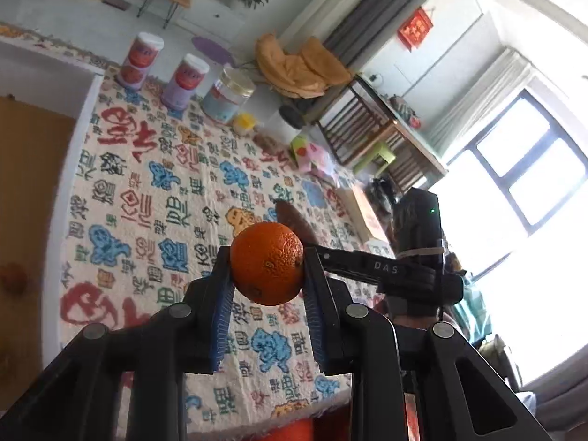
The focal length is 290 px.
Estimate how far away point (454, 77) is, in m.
2.808
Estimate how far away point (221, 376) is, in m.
0.304
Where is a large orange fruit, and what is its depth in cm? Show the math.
Location: (267, 252)
Endpoints: (230, 263), (302, 264)
Span in pixels = √((302 − 230)² + (264 − 263)²) = 72 px
Real span ≈ 2.9 cm
Depth = focal length × real span / span in pixels = 290 × 2.9 / 72 = 11.7 cm
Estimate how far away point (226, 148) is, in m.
0.654
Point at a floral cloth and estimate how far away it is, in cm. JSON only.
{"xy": [166, 186], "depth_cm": 46.5}
